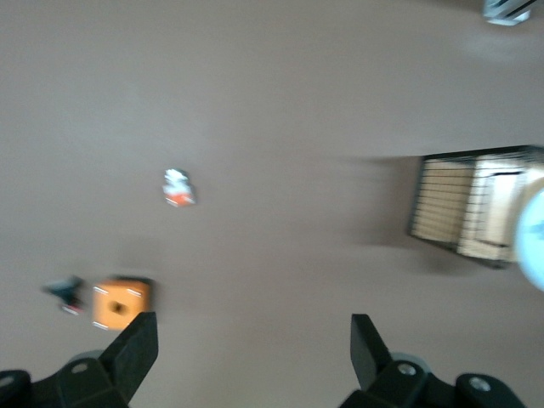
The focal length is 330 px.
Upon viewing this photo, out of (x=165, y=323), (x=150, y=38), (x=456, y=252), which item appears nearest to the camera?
(x=456, y=252)

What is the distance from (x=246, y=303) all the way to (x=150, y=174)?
310 millimetres

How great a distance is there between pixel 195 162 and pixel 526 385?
2.731 ft

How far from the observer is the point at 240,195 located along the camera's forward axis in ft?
2.06

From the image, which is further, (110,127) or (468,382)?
(110,127)

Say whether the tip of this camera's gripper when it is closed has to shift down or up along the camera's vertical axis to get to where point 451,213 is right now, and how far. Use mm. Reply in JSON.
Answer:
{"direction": "up", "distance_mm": 52}

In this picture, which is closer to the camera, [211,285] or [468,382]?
[468,382]

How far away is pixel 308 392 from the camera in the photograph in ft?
2.23

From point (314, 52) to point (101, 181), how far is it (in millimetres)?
463

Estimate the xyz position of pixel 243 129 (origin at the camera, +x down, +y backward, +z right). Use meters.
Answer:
(-0.145, -0.615, -0.058)

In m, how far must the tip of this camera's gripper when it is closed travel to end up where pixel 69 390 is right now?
0.09

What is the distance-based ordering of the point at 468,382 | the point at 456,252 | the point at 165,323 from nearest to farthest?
1. the point at 468,382
2. the point at 456,252
3. the point at 165,323

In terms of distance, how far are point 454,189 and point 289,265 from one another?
1.056ft

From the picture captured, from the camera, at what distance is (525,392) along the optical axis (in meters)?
0.70

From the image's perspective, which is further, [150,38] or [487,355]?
[487,355]

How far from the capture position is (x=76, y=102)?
1.945ft

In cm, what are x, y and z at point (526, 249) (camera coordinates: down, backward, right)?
(6.3, -49.5, 38.2)

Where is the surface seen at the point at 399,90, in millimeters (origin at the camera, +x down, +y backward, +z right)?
(-222, -622, 236)

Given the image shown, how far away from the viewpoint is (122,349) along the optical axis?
117 millimetres

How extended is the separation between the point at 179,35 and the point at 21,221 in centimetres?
45.3

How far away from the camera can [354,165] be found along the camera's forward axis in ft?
2.08

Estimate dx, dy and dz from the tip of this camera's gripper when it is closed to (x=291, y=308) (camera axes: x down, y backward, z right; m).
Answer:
(0.140, -0.494, 0.045)

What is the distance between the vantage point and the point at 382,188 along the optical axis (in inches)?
25.21

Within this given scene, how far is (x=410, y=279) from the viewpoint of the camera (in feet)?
2.18

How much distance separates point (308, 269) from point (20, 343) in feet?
1.90

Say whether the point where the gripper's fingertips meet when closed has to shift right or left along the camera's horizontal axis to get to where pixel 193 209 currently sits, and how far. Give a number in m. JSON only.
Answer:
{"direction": "left", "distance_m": 0.144}

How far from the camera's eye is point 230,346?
2.166 feet
